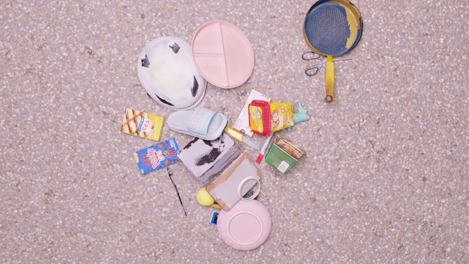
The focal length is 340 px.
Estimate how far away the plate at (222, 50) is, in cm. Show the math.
Opposite edges: (224, 20), (224, 88)
True span ≈ 22.4 cm
Apparent span = 88 − 20 = 68 px
Depth = focal length × true span / apparent span = 340 × 22.4 / 68 = 112.0 cm
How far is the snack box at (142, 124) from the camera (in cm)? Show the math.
Opposite edges: (122, 119), (162, 129)
True span ≈ 14.5 cm
Apparent span = √((162 − 122)² + (129 − 119)²) = 41 px
Depth = focal length × true span / apparent span = 340 × 14.5 / 41 = 120.2 cm
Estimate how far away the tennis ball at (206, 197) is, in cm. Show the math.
Opposite edges: (198, 190), (210, 205)
True span ≈ 6.7 cm
Apparent span = √((210 − 198)² + (205 − 190)²) = 19 px
Depth = focal length × true span / apparent span = 340 × 6.7 / 19 = 119.9 cm
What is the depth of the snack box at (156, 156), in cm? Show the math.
Opposite edges: (137, 164), (178, 148)
True span ≈ 15.7 cm
Apparent span = √((178 − 137)² + (164 − 148)²) = 44 px
Depth = focal length × true span / apparent span = 340 × 15.7 / 44 = 121.3 cm
